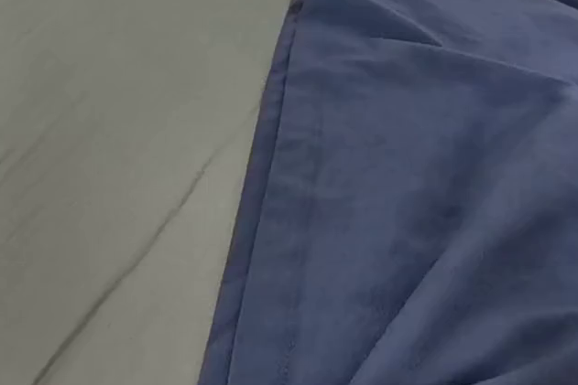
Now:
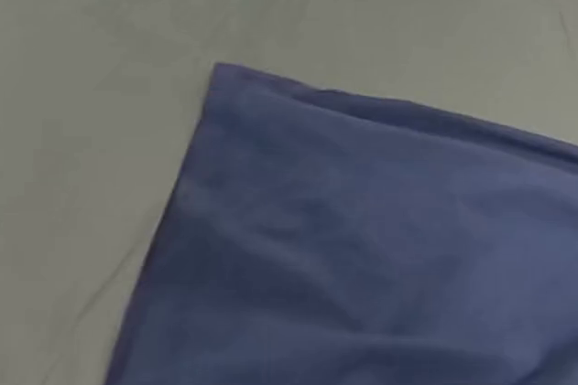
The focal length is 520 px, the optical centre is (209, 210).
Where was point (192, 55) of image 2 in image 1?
out of view
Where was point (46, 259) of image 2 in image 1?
[152, 120]
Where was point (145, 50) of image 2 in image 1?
out of view
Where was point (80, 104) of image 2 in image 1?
out of view
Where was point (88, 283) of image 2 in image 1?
[201, 143]
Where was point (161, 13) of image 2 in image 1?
out of view
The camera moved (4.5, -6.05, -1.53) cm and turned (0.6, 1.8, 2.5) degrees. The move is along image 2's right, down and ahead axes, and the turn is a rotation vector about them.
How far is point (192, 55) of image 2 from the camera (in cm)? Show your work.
Same point in image 1: out of view, so can't triangulate
Depth by eye ≈ 35.9 cm
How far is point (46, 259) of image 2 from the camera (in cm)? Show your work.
Same point in image 1: (152, 120)
Lens distortion: too large to triangulate
Depth by eye ≈ 24.5 cm
